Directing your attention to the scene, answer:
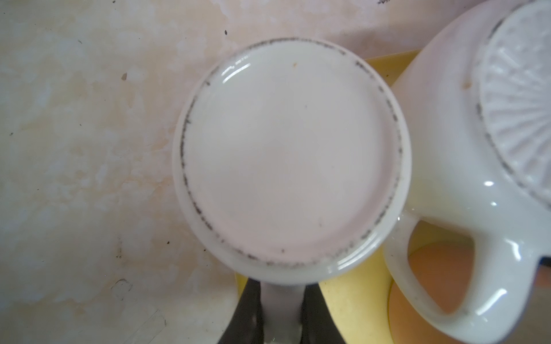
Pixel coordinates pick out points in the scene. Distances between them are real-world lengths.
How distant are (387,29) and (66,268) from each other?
309mm

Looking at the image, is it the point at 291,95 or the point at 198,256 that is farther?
the point at 198,256

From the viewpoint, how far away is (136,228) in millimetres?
145

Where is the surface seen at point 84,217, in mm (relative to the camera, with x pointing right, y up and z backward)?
(-148, -38, -146)

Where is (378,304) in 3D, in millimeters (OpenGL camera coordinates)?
(69, -92, -134)

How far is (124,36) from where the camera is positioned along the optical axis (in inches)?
6.60

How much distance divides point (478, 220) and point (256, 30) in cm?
18.4

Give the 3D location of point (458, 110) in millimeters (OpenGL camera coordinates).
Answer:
(58, 16, -62)

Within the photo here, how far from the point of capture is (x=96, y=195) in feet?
0.488

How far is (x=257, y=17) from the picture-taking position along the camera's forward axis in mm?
169

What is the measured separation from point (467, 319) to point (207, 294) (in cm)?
14.2

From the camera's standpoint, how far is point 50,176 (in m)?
0.151

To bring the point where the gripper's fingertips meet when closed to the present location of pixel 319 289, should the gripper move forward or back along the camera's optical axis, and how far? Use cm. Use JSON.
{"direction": "back", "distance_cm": 2.5}

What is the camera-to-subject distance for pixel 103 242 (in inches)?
5.66

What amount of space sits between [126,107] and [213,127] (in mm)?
142

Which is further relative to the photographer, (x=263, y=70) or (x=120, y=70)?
(x=120, y=70)

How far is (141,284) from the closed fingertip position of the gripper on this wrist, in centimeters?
11.3

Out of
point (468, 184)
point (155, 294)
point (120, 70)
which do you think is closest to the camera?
point (468, 184)

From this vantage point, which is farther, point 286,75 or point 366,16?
point 366,16

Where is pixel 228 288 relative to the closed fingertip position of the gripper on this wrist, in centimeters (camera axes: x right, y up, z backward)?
(-3.6, -3.3, -4.4)

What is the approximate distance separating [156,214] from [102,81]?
11.6 centimetres

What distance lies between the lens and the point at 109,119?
0.515 ft

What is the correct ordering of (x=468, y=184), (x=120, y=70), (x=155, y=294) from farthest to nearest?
(x=120, y=70) → (x=155, y=294) → (x=468, y=184)

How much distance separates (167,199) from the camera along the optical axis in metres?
0.148

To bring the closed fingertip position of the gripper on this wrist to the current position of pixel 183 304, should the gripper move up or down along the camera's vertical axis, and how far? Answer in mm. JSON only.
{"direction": "down", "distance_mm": 43}

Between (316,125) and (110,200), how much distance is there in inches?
6.65

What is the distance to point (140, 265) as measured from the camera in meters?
0.141
